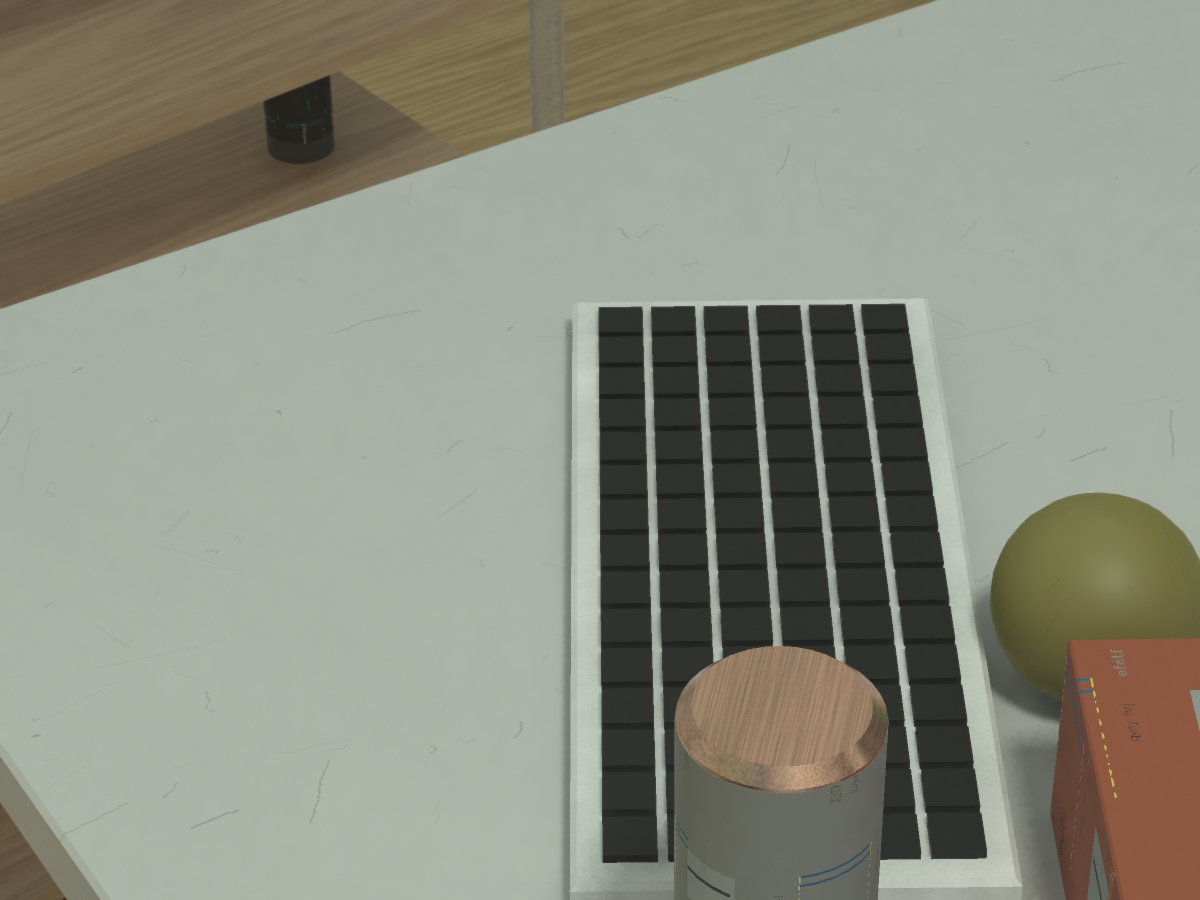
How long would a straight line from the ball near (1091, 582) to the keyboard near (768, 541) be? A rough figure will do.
0.13 m.
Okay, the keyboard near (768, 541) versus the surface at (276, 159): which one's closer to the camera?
The keyboard near (768, 541).
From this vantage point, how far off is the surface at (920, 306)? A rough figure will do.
1.12 m.
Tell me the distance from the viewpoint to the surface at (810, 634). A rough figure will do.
0.97 m.
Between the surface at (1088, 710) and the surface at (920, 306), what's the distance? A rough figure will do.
0.29 m.
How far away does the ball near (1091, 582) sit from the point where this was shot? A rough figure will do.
0.92 m.
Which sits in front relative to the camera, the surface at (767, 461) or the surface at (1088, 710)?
The surface at (1088, 710).
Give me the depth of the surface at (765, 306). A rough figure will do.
1.12 m.
